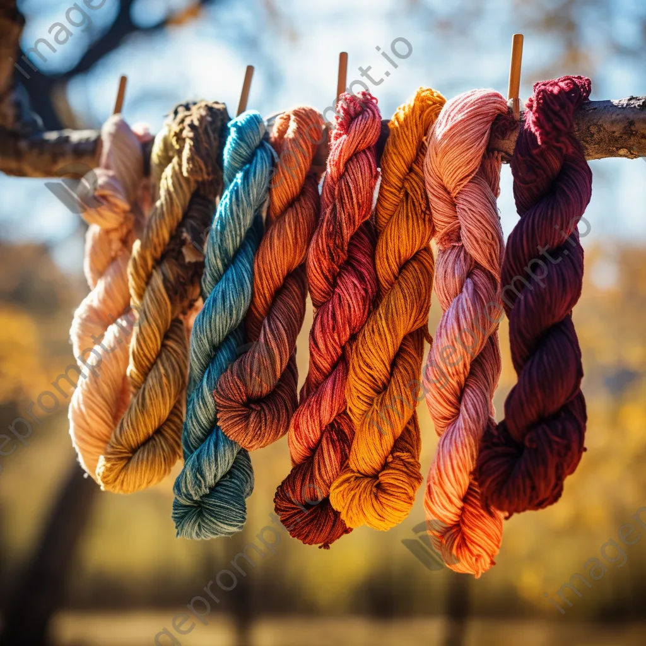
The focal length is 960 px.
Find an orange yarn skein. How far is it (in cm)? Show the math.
Location: (392, 333)
Edge pixels: (372, 527), (421, 88)
Span in the image = √((421 - 372)² + (527 - 88)²) = 442 px
Real span ≈ 33.3 cm
Distance = focal length × real span / span in the image = 960 × 33.3 / 442 = 72.3 cm
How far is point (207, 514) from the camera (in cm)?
74.3
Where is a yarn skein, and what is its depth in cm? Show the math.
Location: (462, 326)
Edge pixels: (462, 570), (465, 93)
Span in the image = √((465 - 462)² + (570 - 93)²) = 477 px
Real span ≈ 35.1 cm
Distance = focal length × real span / span in the image = 960 × 35.1 / 477 = 70.6 cm
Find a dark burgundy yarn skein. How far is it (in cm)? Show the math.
Location: (540, 308)
Edge pixels: (528, 509), (557, 79)
Span in the image = √((557 - 528)² + (509 - 79)²) = 431 px
Real span ≈ 29.7 cm
Distance = focal length × real span / span in the image = 960 × 29.7 / 431 = 66.2 cm
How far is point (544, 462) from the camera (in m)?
0.63
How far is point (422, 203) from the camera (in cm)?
73.9
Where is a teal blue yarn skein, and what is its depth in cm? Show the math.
Location: (221, 340)
Edge pixels: (202, 537), (250, 110)
Span in the image = √((250 - 202)² + (537 - 110)²) = 430 px
Real span ≈ 34.1 cm
Distance = focal length × real span / span in the image = 960 × 34.1 / 430 = 76.1 cm
